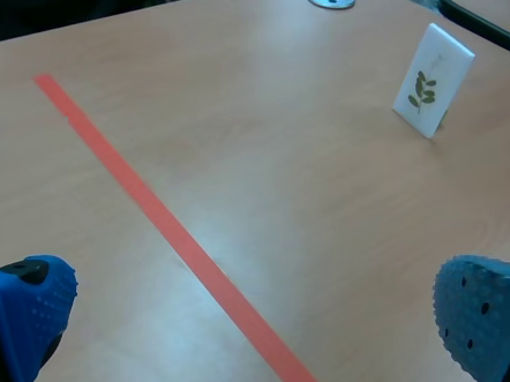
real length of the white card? Approximately 0.091 m.
